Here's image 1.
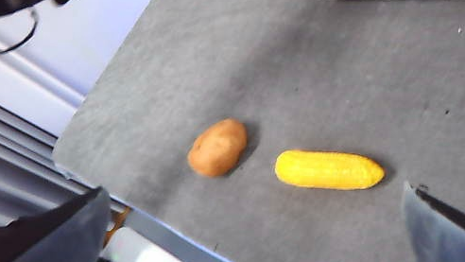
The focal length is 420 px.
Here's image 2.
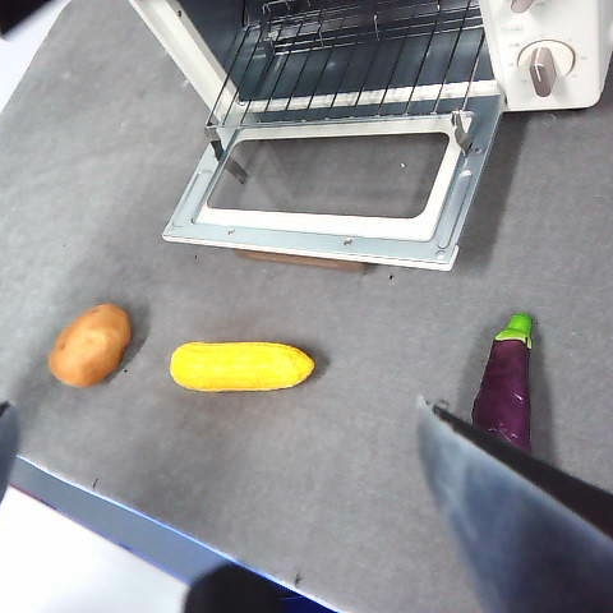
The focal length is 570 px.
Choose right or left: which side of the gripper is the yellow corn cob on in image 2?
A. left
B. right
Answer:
A.
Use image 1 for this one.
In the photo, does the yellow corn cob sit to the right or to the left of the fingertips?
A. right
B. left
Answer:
A.
